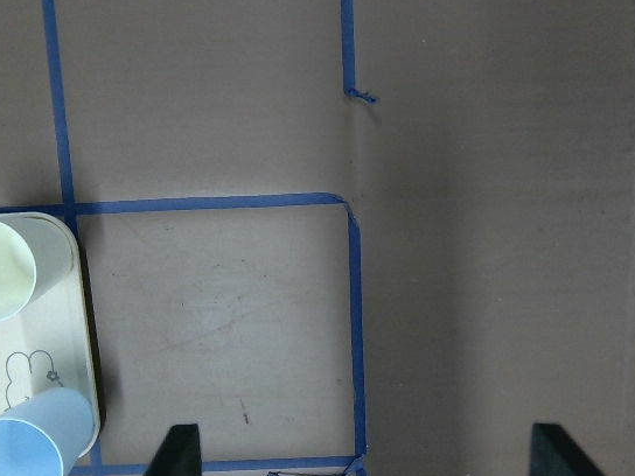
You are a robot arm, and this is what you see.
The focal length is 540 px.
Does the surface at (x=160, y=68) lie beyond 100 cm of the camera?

Nope

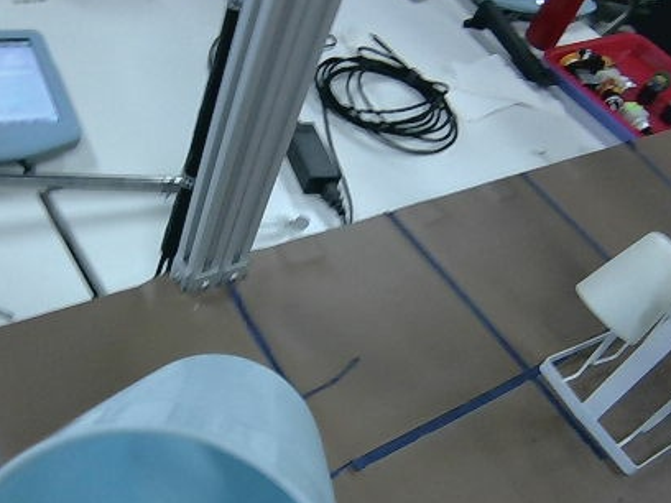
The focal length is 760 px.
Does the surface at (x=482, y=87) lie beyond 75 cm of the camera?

Yep

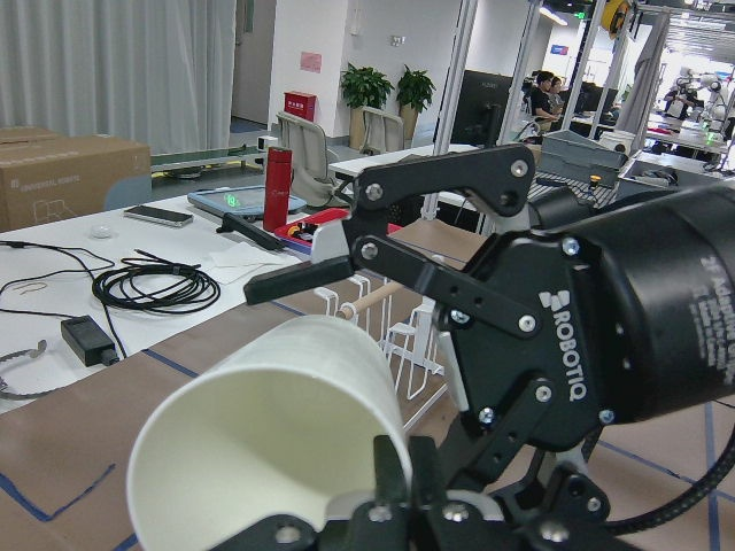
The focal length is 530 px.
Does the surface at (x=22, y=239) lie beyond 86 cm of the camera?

Yep

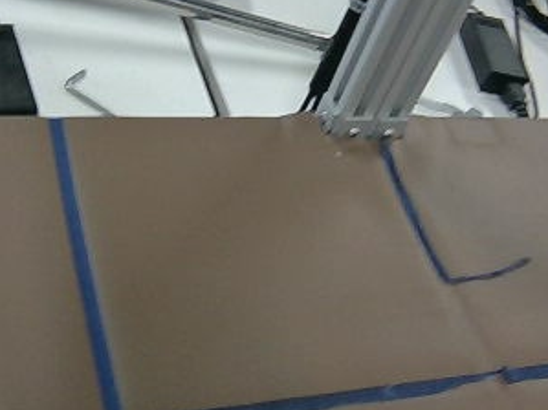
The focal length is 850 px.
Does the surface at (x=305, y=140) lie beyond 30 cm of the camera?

Yep

